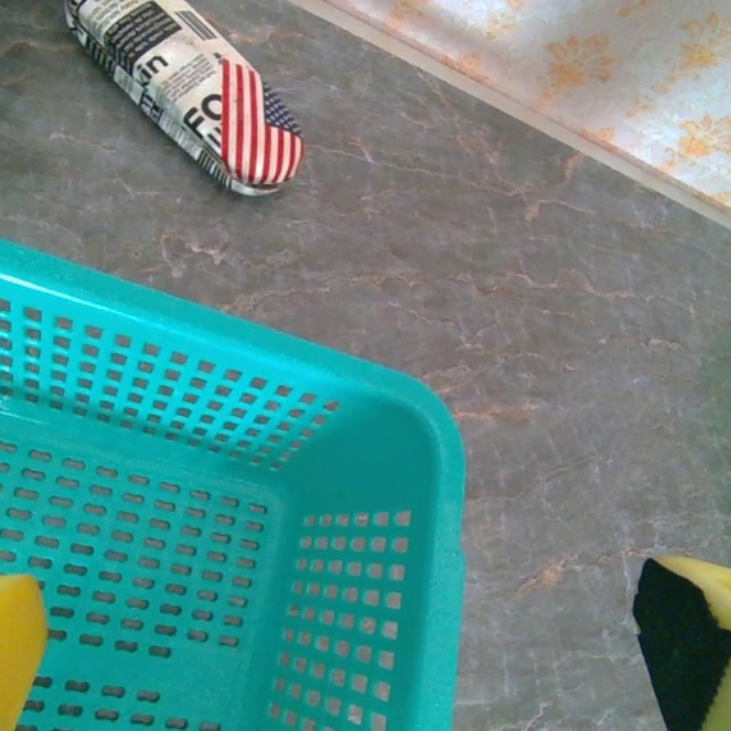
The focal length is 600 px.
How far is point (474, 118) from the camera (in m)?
0.46
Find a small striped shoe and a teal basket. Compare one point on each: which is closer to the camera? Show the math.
Small striped shoe: at (192, 92), depth ≈ 32.6 cm
Teal basket: at (436, 459), depth ≈ 23.2 cm
Compare the depths: 23.2 < 32.6
Closer to the camera: teal basket
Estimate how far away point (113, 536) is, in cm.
27.8
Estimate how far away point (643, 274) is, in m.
0.48
